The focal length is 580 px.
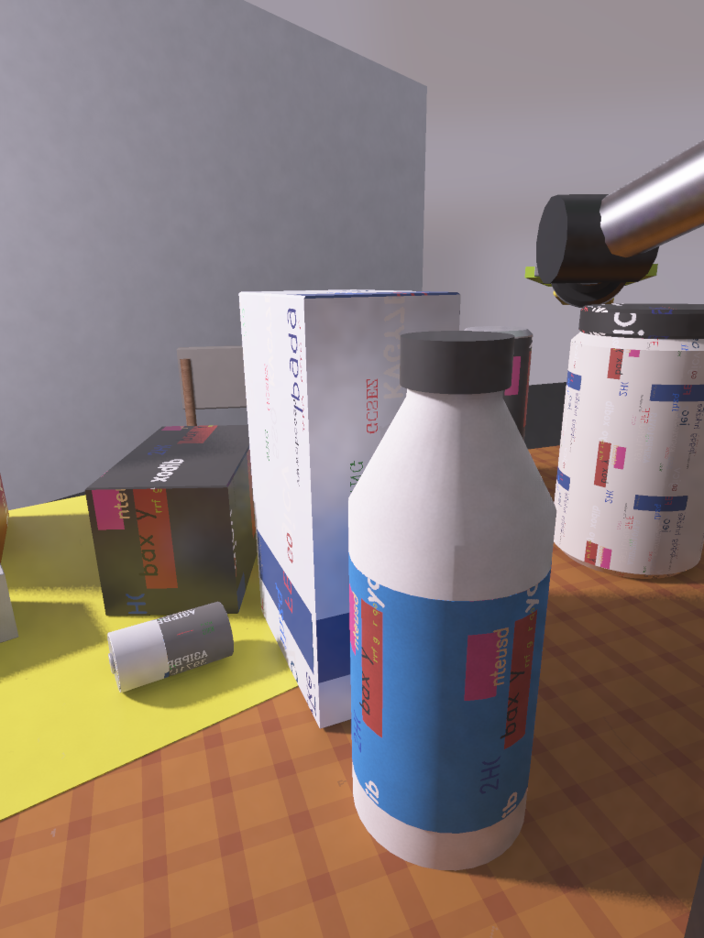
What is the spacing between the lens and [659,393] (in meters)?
0.301

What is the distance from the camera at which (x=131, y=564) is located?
0.979 ft

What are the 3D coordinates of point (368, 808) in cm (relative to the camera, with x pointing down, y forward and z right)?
(10.8, 18.4, 0.5)

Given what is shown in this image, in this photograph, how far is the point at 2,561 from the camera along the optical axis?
371 millimetres

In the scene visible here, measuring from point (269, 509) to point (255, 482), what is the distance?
2.7cm

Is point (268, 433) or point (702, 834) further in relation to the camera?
point (268, 433)

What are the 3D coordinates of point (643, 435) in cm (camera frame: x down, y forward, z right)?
(-1.8, 31.0, 15.7)

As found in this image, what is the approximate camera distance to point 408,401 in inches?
6.14

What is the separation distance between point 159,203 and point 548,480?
3106 mm

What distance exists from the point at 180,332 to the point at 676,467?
10.665 ft

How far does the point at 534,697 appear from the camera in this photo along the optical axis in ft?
0.560

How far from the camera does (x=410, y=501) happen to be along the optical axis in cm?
14.6

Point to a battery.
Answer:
(170, 646)

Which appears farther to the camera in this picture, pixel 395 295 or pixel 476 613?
pixel 395 295

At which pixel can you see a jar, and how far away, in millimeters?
[633, 441], 313 millimeters

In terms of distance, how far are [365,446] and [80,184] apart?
3087 mm

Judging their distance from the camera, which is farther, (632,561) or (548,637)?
(632,561)

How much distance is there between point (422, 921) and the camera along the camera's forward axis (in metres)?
0.161

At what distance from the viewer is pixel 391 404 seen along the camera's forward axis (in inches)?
7.84
